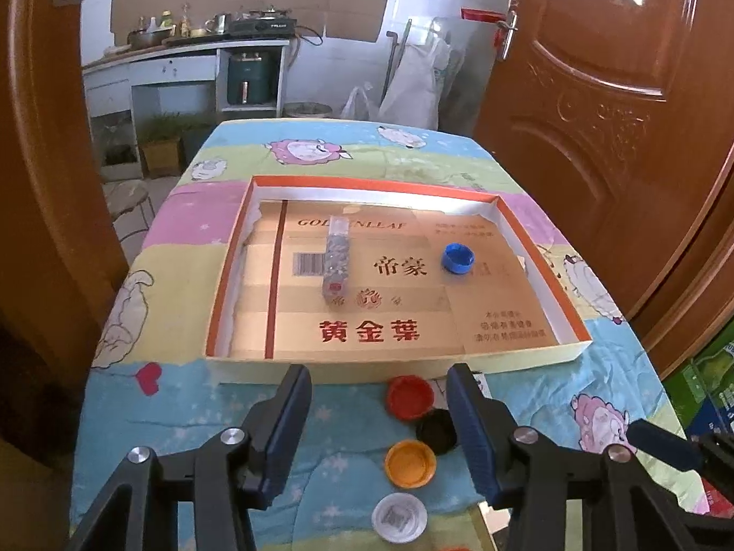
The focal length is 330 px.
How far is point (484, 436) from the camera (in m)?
0.078
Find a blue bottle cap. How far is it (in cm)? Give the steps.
Pixel: (458, 258)
Opposite edges: (443, 251), (472, 266)
Size in pixels = √((472 - 443)² + (266 - 251)²) = 33 px
Actual size ≈ 3.2 cm
Distance = focal length × actual size / size in pixels = 330 × 3.2 / 33 = 32.0 cm
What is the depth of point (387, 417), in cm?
20.4
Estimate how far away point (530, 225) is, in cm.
42.8
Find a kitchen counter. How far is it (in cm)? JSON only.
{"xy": [184, 66], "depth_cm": 109.9}
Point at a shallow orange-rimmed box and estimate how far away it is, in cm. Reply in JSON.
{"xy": [567, 319], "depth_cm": 27.3}
